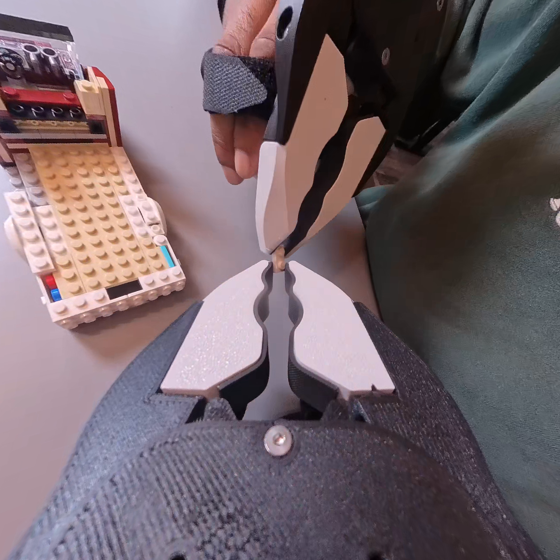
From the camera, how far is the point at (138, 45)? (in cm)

23.6 centimeters.

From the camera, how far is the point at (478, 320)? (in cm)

15.8 centimeters.

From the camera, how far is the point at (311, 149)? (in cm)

10.9 centimeters.

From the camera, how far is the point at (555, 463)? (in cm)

12.6 centimeters.

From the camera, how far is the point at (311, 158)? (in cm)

11.2 centimeters.

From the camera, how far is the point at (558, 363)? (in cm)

12.4 centimeters.

